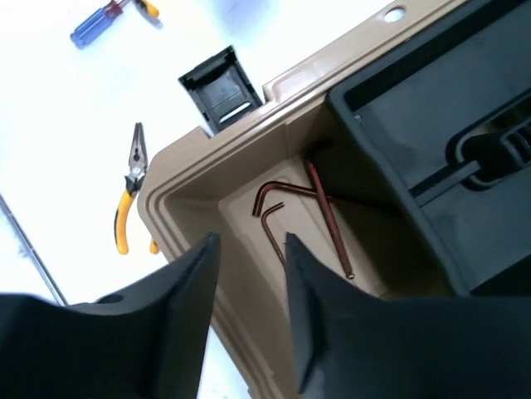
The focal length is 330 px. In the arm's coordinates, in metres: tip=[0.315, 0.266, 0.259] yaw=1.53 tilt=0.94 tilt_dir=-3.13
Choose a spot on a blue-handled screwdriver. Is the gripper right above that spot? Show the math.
Blue-handled screwdriver: pixel (85, 33)
Where the gripper would land: (274, 228)
Offset right in the image ≈ -0.238 m
Offset up in the image ≈ 0.242 m
Image right, in the arm's axes = (cos(yaw), sin(yaw)) = (cos(1.53), sin(1.53)) = (0.041, 0.999)
Image up, in the arm's axes = (-sin(yaw), cos(yaw)) = (-0.999, 0.041)
Move = offset right × image right + offset up × image up = -0.238 × (0.041, 0.999) + 0.242 × (-0.999, 0.041) = (-0.252, -0.228) m
New position = tip + move = (0.315, 0.266) + (-0.252, -0.228) = (0.063, 0.038) m
Length of the move = √((-0.252)² + (-0.228)²) = 0.340 m
Lined up (within 0.02 m)? 0.340 ≥ 0.02, so no
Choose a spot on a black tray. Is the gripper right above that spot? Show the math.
Black tray: pixel (411, 108)
Where the gripper would land: (274, 228)
Offset right in the image ≈ 0.116 m
Offset up in the image ≈ 0.101 m
Image right, in the arm's axes = (cos(yaw), sin(yaw)) = (cos(1.53), sin(1.53)) = (0.041, 0.999)
Image up, in the arm's axes = (-sin(yaw), cos(yaw)) = (-0.999, 0.041)
Move = offset right × image right + offset up × image up = 0.116 × (0.041, 0.999) + 0.101 × (-0.999, 0.041) = (-0.096, 0.120) m
New position = tip + move = (0.315, 0.266) + (-0.096, 0.120) = (0.219, 0.386) m
Length of the move = √((-0.096)² + 0.120²) = 0.154 m
Lined up (within 0.02 m)? 0.154 ≥ 0.02, so no
